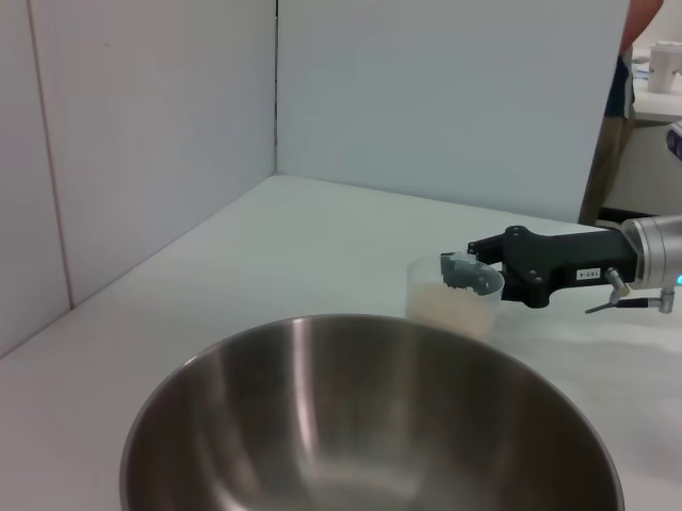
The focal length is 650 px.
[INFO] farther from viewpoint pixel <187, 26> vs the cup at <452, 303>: pixel <187, 26>
